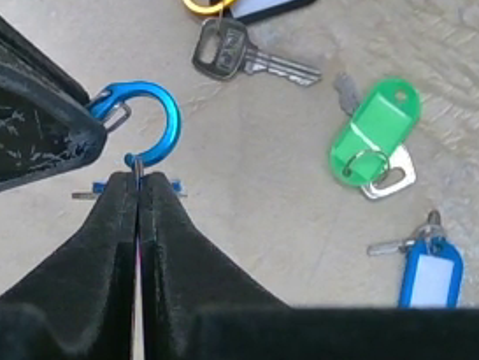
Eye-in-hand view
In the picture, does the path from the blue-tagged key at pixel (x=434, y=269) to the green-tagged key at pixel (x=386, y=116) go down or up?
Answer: up
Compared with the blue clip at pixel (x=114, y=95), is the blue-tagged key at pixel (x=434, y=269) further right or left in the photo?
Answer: right
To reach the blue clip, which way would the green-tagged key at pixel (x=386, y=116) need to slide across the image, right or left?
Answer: left
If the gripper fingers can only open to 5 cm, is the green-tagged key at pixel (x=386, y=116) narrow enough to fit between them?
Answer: yes
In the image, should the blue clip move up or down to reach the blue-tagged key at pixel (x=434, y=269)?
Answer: down
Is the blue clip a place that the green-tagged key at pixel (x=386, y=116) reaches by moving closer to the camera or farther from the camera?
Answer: closer
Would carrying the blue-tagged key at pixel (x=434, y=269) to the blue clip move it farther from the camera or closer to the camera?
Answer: closer
